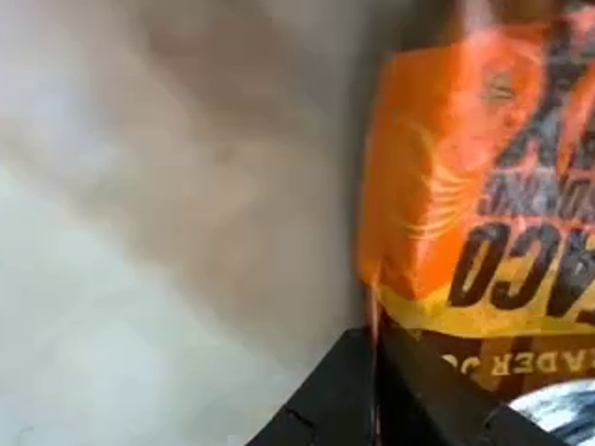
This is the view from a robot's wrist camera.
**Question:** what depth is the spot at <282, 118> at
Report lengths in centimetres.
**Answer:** 9.9

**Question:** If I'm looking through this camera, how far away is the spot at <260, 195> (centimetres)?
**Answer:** 10.2

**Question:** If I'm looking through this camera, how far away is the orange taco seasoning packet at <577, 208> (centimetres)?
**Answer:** 9.7

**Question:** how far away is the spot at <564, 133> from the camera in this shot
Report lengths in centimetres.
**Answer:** 9.2

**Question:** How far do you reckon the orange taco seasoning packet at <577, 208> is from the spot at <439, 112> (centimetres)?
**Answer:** 3.0

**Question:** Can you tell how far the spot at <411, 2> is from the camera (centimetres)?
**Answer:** 9.6

